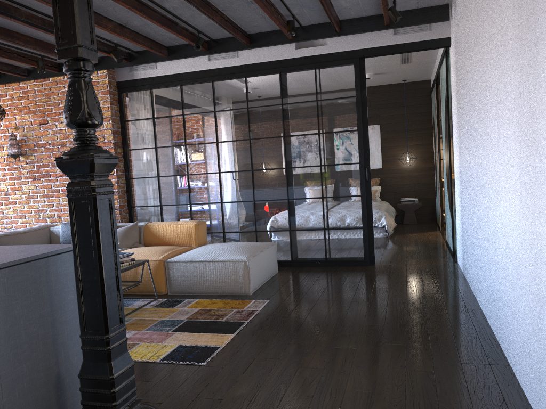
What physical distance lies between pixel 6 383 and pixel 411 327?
248cm

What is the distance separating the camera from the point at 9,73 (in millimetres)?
5950

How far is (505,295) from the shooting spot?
8.70 feet

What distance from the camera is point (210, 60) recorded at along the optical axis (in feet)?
18.8

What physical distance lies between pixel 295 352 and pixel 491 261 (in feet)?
4.60

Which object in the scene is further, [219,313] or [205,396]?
[219,313]

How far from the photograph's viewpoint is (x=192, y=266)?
4.61 m

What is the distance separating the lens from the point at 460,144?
14.8 feet

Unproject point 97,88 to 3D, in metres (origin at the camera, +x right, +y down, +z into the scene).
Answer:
(-2.22, -1.51, 6.00)

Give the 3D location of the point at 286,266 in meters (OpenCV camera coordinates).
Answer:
(0.16, 0.71, 5.72)

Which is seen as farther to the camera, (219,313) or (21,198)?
(21,198)

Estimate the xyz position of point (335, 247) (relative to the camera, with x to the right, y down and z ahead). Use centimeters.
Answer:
(73, 47, 555)

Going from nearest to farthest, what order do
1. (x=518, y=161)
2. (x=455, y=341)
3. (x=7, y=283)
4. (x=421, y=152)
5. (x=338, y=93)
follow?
(x=7, y=283), (x=518, y=161), (x=455, y=341), (x=338, y=93), (x=421, y=152)

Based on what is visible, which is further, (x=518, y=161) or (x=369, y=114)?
(x=369, y=114)

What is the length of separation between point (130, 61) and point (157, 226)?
2.06 m

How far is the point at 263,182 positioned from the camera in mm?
5725

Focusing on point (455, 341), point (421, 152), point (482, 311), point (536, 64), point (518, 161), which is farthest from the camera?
point (421, 152)

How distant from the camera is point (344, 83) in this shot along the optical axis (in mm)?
5360

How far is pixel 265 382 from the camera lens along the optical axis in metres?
2.60

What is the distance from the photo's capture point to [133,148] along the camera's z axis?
6169 mm

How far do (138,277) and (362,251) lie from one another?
2.51m

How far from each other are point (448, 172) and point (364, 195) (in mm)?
1301

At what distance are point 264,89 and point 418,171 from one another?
15.5 ft
